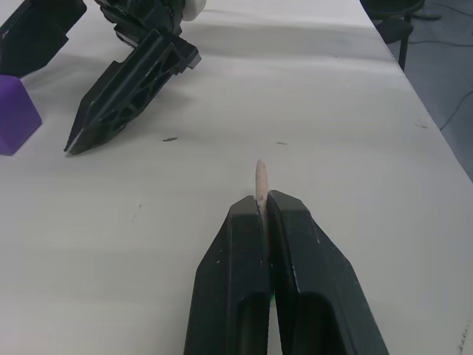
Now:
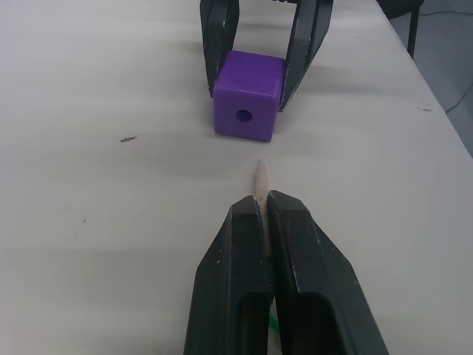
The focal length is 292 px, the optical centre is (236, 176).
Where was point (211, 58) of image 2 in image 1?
moved
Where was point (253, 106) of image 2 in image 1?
moved
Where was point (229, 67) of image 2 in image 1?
moved
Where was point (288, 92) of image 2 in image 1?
moved
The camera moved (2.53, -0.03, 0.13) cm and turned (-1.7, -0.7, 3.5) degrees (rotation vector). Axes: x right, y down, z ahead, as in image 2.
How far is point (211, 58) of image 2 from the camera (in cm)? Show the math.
Same point in image 1: it moved, so can't triangulate
Depth by eye: about 13.8 cm
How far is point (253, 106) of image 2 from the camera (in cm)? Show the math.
Same point in image 1: it moved, so can't triangulate
Depth by eye: about 12.7 cm
